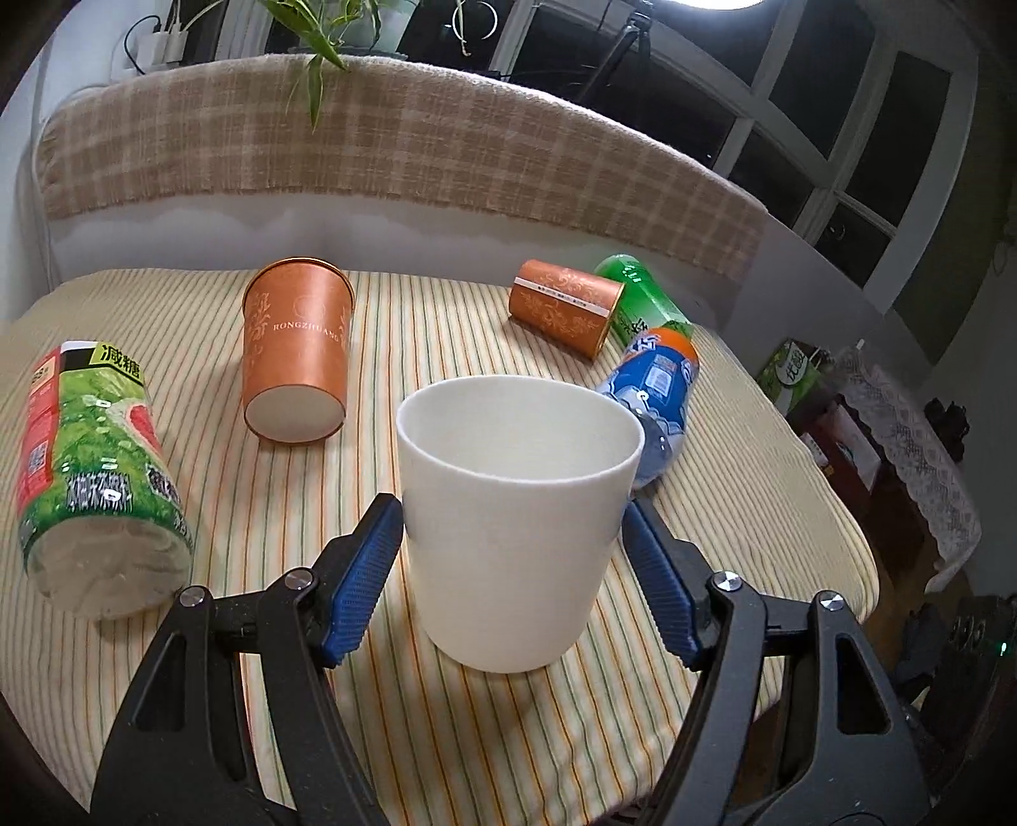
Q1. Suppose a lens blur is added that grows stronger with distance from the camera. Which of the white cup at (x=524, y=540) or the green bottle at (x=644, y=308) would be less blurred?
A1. the white cup

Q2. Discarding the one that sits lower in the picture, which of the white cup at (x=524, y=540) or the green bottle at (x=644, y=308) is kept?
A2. the green bottle

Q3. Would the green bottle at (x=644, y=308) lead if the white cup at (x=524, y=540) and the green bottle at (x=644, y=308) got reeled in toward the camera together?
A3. no

